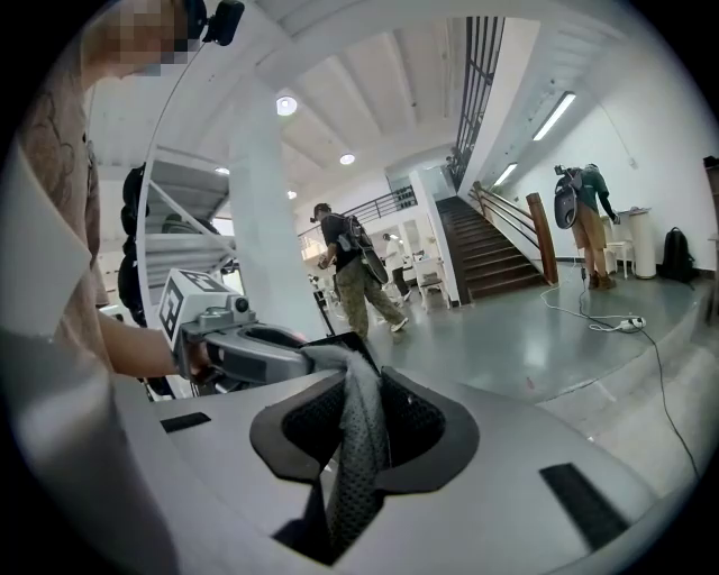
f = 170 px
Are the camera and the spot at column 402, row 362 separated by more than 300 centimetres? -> No.
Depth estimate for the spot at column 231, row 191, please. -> Roughly 65.8 centimetres.
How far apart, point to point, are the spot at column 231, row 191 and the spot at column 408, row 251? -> Roughly 565.7 centimetres.
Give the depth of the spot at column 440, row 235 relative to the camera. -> Roughly 211.8 centimetres.
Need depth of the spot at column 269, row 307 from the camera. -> Roughly 67.1 centimetres.
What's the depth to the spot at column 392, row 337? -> Roughly 183.5 centimetres.
